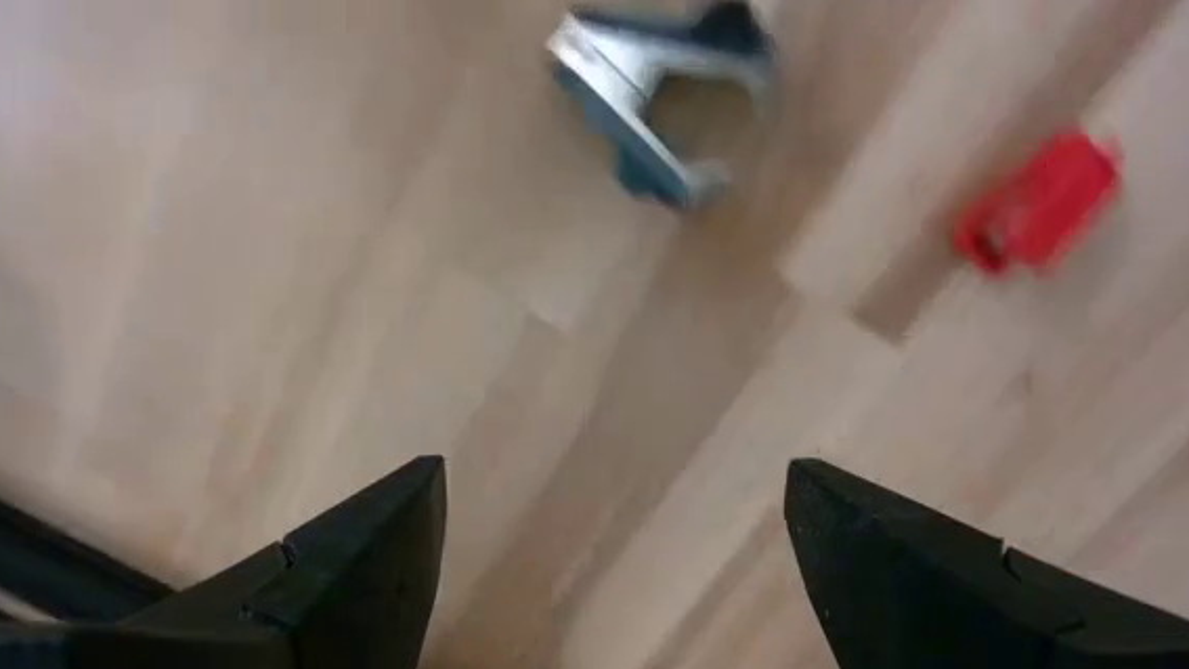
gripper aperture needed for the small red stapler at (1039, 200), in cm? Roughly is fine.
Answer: 2
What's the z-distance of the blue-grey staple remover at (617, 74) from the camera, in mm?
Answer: 172
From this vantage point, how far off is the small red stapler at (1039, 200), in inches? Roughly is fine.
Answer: 7
